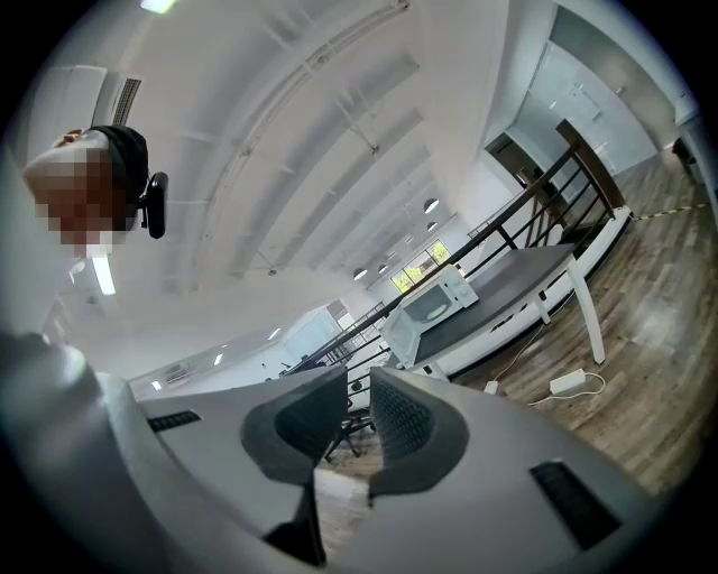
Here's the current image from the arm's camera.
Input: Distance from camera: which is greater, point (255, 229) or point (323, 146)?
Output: point (255, 229)
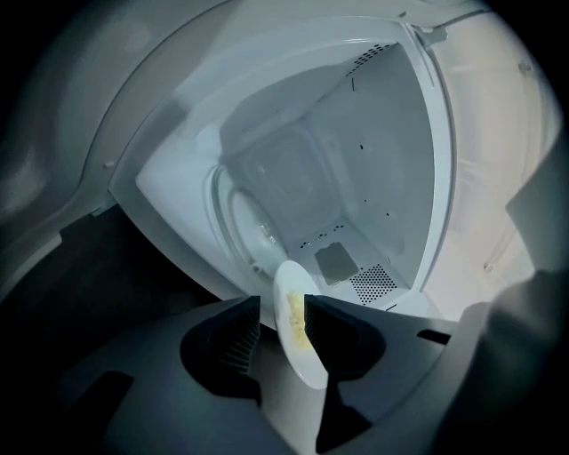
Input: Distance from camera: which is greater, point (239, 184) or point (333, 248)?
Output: point (333, 248)
